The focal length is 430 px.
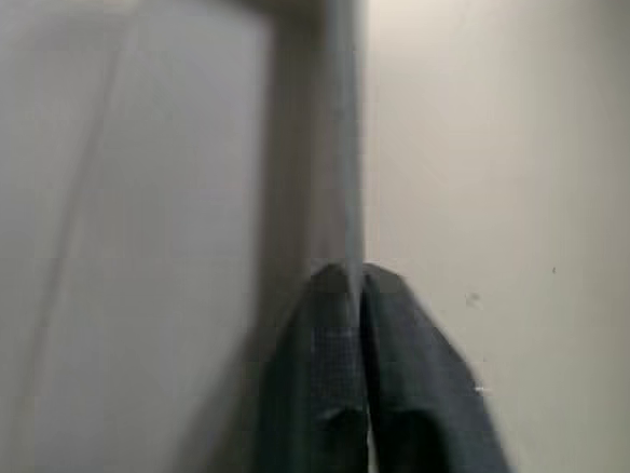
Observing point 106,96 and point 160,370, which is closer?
point 160,370

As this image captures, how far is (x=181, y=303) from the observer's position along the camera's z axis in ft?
0.309

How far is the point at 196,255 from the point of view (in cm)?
10.0

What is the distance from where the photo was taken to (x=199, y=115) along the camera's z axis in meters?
0.117

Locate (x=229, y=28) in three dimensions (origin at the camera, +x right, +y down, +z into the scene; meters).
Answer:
(-0.026, -0.063, 0.129)

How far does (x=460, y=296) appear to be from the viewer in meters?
0.105

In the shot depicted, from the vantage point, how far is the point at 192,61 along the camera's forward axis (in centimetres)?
12.4

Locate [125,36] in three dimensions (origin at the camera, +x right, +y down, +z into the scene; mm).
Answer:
(-57, -60, 127)

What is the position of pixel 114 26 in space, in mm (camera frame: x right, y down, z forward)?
(-60, -63, 128)

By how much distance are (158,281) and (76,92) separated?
0.214ft

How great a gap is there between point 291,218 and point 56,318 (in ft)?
0.189

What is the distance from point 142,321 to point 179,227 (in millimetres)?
24

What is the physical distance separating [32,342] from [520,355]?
4.34 inches

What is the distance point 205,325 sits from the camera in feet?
0.302

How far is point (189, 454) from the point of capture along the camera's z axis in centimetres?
7.9

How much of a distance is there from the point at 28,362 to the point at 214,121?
72 millimetres

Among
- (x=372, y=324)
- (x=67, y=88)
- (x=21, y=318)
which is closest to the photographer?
(x=372, y=324)

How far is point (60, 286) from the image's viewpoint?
9.6cm

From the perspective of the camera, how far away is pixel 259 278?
99mm

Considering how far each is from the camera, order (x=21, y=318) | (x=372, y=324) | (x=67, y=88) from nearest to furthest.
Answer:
1. (x=372, y=324)
2. (x=21, y=318)
3. (x=67, y=88)

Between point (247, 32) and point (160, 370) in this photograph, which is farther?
point (247, 32)
